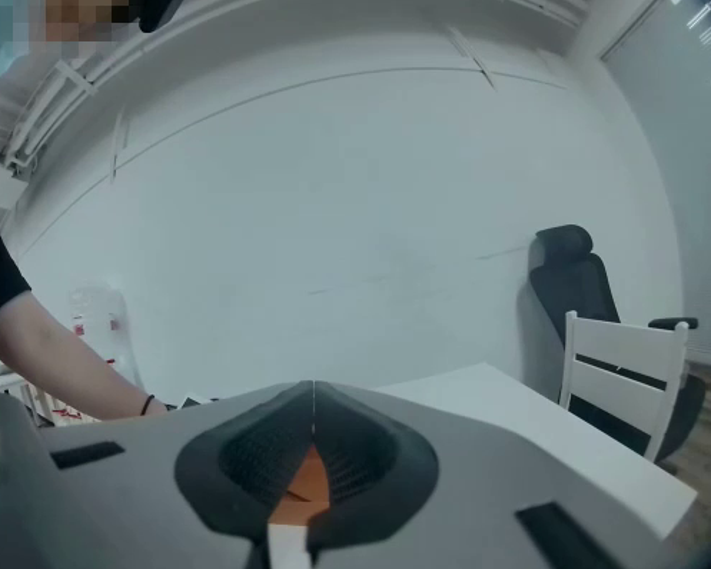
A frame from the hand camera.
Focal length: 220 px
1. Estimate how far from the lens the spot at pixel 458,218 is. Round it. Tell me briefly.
That's 87 cm.
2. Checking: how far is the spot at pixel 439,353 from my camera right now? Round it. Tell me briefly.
Somewhere near 86 cm.
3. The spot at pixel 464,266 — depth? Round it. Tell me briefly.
Looks like 87 cm.
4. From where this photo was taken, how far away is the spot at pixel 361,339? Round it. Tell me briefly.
Estimated at 85 cm.
